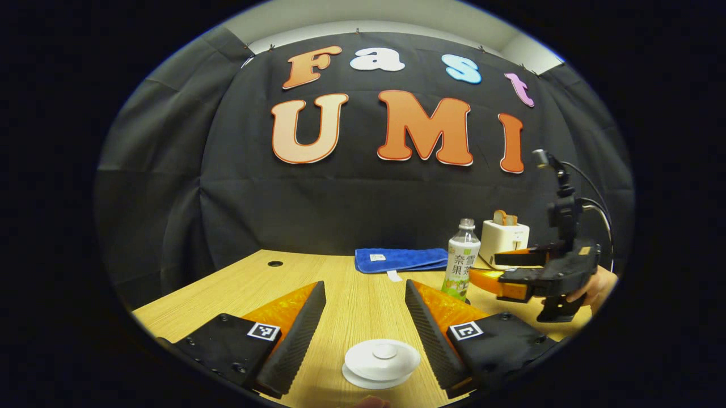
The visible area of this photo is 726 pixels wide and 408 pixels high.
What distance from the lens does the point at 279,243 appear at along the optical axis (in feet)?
2.170

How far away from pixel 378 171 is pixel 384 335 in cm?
54.3

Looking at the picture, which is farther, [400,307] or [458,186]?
[458,186]

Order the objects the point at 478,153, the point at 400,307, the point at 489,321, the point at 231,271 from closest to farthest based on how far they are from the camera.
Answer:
the point at 489,321 → the point at 400,307 → the point at 231,271 → the point at 478,153

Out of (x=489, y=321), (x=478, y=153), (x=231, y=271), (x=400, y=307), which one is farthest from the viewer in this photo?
(x=478, y=153)

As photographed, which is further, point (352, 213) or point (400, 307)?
point (352, 213)

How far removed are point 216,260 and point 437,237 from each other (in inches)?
37.12

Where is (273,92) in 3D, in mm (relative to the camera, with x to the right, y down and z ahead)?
(-385, -557, 564)

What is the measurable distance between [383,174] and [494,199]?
0.454 m

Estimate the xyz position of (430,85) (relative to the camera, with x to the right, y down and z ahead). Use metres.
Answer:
(0.272, -0.552, 0.539)

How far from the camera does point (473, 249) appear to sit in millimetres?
267

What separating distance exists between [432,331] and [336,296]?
1.210ft

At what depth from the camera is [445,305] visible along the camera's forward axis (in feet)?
0.322

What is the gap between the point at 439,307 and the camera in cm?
9.6

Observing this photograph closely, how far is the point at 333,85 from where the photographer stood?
0.572 meters

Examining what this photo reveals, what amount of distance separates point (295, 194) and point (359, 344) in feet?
1.887

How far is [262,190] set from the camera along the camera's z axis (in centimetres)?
61.9

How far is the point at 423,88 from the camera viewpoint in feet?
1.788

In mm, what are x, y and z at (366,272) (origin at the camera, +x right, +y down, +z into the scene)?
(10, 232, 531)

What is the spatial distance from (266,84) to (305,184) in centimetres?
58.2

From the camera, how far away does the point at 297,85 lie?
56.8cm

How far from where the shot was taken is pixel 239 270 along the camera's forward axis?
1.457 ft

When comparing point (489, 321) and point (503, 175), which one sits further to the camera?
point (503, 175)
